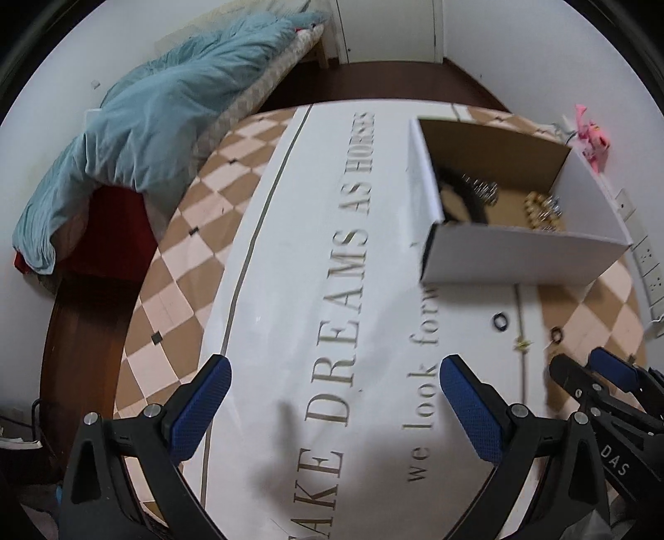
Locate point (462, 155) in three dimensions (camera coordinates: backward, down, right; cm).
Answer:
(-19.0, -11.5, 11.7)

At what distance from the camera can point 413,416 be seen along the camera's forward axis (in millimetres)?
139

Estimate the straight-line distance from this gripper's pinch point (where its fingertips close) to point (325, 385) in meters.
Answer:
0.042

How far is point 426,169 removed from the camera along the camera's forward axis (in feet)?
0.445

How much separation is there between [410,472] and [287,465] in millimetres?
80

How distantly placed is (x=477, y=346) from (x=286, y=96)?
184.1 cm

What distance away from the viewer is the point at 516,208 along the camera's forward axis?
0.193m

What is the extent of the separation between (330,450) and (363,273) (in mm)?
128

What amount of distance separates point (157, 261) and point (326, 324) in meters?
0.209

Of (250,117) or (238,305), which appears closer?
(238,305)

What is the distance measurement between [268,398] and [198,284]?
123mm

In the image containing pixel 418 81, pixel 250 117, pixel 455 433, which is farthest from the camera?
pixel 418 81

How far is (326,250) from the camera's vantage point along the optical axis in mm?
205

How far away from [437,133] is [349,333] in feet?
0.584

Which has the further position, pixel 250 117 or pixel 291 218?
pixel 250 117

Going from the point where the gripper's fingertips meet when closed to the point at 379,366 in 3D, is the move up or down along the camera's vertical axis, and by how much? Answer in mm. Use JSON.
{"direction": "down", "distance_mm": 20}

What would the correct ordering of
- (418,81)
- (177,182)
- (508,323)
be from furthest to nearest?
(418,81), (177,182), (508,323)

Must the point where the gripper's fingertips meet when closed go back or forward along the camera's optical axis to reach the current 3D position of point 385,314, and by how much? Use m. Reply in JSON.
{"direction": "forward", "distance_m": 0.042}

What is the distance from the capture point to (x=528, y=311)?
15.3cm

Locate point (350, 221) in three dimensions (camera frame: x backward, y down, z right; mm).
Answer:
(-214, -52, 15)

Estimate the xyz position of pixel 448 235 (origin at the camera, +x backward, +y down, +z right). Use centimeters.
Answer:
(-12.2, -2.5, 6.0)

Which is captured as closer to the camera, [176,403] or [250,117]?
[176,403]

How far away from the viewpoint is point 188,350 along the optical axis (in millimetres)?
183

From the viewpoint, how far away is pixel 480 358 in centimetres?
14.7

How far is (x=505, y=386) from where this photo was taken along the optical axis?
134mm

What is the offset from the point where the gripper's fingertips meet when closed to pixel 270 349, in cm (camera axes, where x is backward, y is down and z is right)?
(-4.3, 1.3, -4.4)

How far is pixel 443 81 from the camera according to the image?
1.273 m
